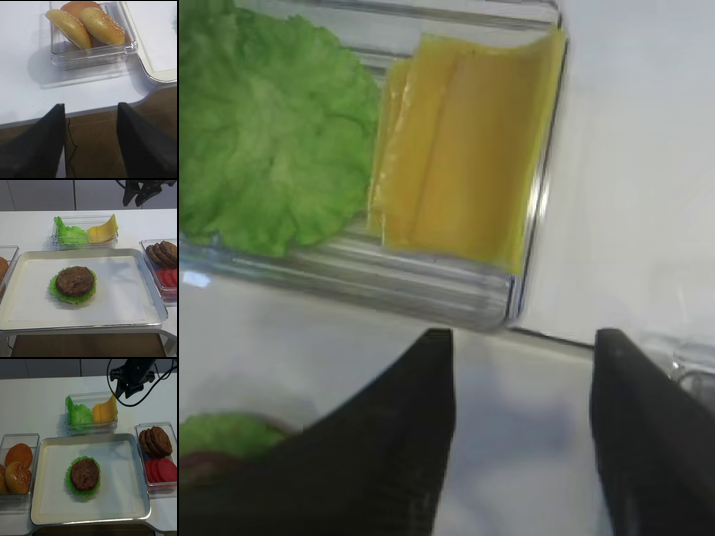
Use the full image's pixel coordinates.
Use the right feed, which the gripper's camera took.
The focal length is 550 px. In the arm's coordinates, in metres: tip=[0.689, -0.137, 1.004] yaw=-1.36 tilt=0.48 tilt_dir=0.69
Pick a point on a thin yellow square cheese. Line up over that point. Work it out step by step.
Thin yellow square cheese: at (459, 148)
Going straight down, the gripper lands at: (597, 334)
Gap right in the picture ≈ -0.060 m
Gap up in the picture ≈ 0.088 m
Picture right, in the arm's axes = (cos(yaw), sin(yaw)) = (cos(-1.36), sin(-1.36)) = (0.209, -0.978)
Picture up, in the arm's axes = (-sin(yaw), cos(yaw)) = (0.978, 0.209)
Move = gap right * picture right + gap up * picture up = -0.060 * (0.209, -0.978) + 0.088 * (0.978, 0.209) = (0.074, 0.077) m
Target = tip + move = (0.689, -0.137) + (0.074, 0.077) = (0.763, -0.060) m
Length of the move = sqrt(0.074^2 + 0.077^2) = 0.107 m
Lined up before moving (within 0.02 m)? 0.107 >= 0.02, so no
